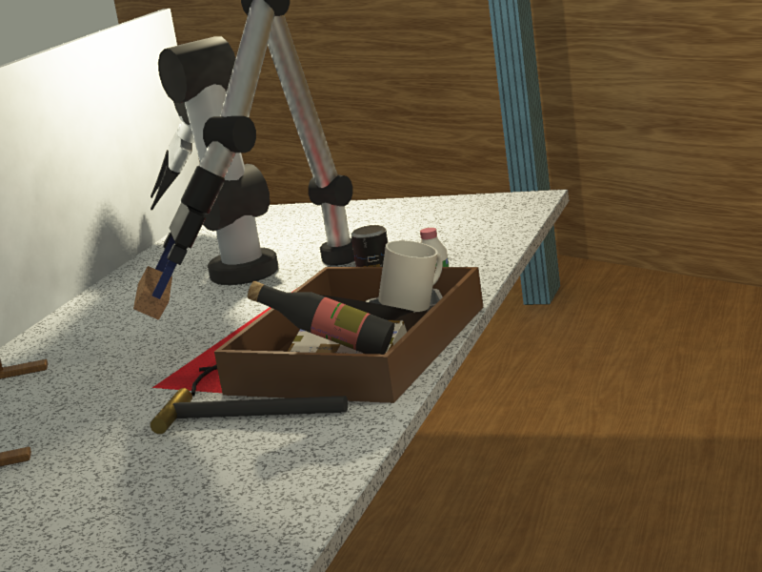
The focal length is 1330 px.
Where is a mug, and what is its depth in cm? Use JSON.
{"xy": [409, 275], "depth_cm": 215.8}
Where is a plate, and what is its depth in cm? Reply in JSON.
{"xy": [373, 308], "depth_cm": 211.0}
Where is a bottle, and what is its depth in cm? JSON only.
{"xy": [328, 318], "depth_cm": 203.0}
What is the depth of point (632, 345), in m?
4.166
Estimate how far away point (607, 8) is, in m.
4.590
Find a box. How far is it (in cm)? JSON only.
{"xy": [147, 291], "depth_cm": 223.2}
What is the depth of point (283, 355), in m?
2.039
